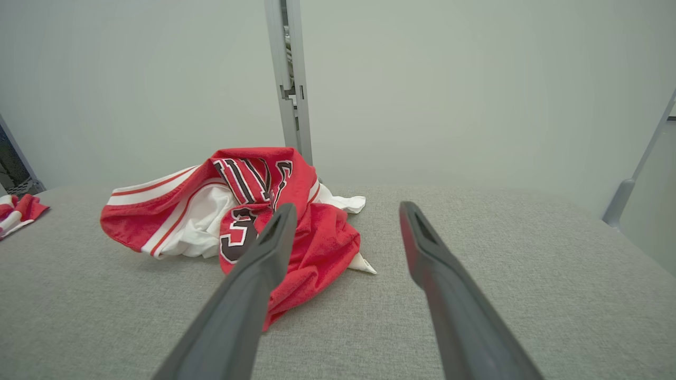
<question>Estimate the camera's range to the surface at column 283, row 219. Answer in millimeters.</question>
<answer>98</answer>
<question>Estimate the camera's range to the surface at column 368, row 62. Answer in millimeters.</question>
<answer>640</answer>
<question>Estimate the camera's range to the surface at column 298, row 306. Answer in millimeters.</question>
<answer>240</answer>
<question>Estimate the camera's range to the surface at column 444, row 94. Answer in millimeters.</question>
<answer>660</answer>
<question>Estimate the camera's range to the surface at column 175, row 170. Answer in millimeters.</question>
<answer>838</answer>
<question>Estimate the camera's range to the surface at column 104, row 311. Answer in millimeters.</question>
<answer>239</answer>
